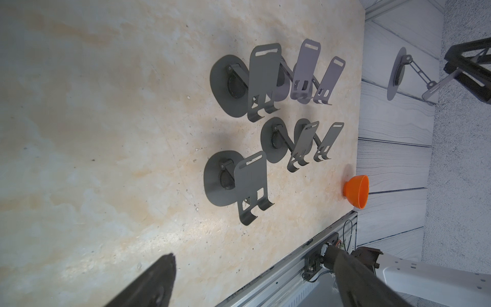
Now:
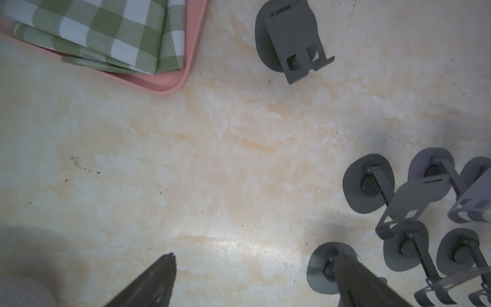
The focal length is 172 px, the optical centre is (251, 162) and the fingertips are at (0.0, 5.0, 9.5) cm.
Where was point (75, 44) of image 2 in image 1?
out of view
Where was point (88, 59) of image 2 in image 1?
out of view
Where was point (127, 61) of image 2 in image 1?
out of view
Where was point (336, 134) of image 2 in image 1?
[187, 28]
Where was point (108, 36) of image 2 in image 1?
out of view
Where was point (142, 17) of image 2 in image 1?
out of view
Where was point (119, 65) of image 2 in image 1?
out of view
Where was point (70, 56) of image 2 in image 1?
out of view
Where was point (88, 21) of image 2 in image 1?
out of view
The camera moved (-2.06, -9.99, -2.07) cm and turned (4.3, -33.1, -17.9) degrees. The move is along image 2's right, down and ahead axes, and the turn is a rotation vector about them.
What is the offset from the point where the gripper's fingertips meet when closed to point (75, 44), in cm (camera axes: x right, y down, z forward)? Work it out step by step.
Match in image 1: out of view, so can't triangulate
Depth by eye: about 18.0 cm
Right of the camera: about -18.4 cm
Down from the camera: about -11.6 cm
From the fingertips = (right, down, depth) - fingertips = (-18.4, -11.6, 18.0) - (0.0, 5.0, 9.5) = (-18.4, -16.6, 8.5) cm
Would closing now pinch that exact spot? no
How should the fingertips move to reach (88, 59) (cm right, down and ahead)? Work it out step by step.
Match in image 1: out of view, so can't triangulate
Depth by eye: about 18.1 cm
Right of the camera: about -17.2 cm
Down from the camera: about -10.2 cm
From the fingertips = (right, down, depth) - fingertips = (-17.2, -10.2, 18.1) - (0.0, 5.0, 9.5) = (-17.2, -15.2, 8.6) cm
Would closing now pinch that exact spot? no
